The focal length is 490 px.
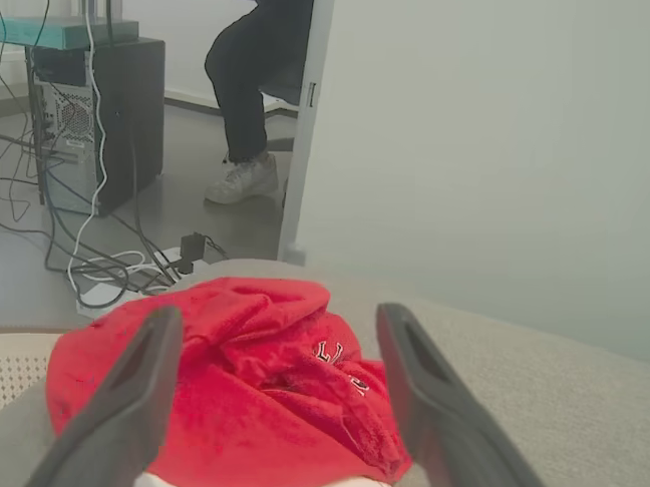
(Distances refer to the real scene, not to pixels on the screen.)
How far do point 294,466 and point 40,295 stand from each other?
1078 millimetres

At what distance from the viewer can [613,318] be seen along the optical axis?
0.743 metres

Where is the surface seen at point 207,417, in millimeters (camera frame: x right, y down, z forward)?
(-62, 92, 249)

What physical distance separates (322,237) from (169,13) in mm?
2595

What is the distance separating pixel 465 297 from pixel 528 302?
9.1 centimetres

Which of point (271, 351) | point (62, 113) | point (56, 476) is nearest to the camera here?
point (56, 476)

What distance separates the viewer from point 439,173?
2.489ft

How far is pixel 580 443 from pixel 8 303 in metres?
1.144

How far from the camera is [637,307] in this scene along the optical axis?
2.384 feet

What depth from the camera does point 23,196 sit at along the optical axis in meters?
1.559

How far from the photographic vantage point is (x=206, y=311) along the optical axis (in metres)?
0.281

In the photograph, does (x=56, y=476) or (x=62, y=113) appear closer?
(x=56, y=476)

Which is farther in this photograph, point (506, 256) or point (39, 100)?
point (39, 100)

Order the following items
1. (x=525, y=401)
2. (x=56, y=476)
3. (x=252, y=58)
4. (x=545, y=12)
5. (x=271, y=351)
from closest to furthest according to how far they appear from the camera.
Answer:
(x=56, y=476)
(x=271, y=351)
(x=525, y=401)
(x=545, y=12)
(x=252, y=58)

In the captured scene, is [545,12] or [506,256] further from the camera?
[506,256]

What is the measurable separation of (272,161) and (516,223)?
1.190m

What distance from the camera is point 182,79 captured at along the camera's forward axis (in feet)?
9.905

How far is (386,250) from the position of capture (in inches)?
32.61

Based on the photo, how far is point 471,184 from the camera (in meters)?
0.749

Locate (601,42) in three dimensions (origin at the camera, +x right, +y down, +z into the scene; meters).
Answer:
(0.337, -0.245, 0.641)

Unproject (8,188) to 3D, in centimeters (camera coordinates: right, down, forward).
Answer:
(-107.0, -18.8, 160.2)

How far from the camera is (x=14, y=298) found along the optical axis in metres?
1.067

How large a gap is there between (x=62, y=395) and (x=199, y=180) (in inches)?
70.72
